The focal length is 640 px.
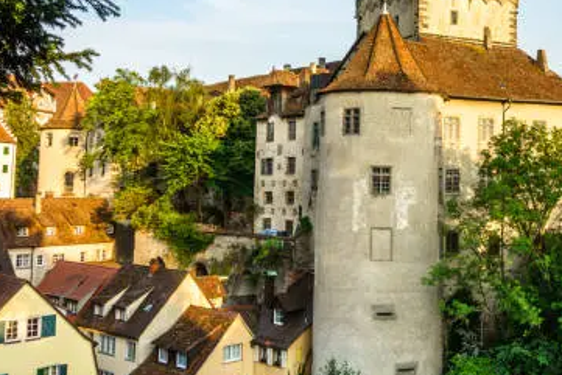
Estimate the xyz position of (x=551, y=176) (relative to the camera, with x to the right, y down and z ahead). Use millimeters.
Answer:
(9225, -362, 21332)

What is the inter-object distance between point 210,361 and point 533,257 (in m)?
14.7

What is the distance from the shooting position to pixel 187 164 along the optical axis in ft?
134

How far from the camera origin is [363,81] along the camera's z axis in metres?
23.3

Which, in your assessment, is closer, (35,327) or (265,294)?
(35,327)

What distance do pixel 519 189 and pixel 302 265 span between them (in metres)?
13.2

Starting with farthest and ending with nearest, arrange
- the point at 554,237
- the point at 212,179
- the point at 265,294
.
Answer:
1. the point at 212,179
2. the point at 265,294
3. the point at 554,237

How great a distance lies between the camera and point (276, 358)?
29709 millimetres

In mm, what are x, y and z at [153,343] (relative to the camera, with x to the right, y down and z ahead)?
(-5989, 7347, 31519)

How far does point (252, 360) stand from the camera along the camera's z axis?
3056 cm

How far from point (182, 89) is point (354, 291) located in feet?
87.9

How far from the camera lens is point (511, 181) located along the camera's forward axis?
72.7 ft

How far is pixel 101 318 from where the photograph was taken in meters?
34.3

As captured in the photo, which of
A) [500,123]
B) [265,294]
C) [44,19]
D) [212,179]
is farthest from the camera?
[212,179]

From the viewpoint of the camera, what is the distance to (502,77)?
90.5 feet

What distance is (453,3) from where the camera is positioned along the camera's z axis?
29.8 m

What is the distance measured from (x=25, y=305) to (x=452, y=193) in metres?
16.7

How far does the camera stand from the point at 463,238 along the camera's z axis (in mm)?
22841

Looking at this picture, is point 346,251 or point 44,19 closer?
point 44,19

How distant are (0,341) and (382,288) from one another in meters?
13.6

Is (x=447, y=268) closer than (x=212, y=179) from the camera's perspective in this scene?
Yes

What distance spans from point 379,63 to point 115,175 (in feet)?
110

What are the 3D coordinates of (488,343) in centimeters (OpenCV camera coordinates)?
(787, 590, 2424)
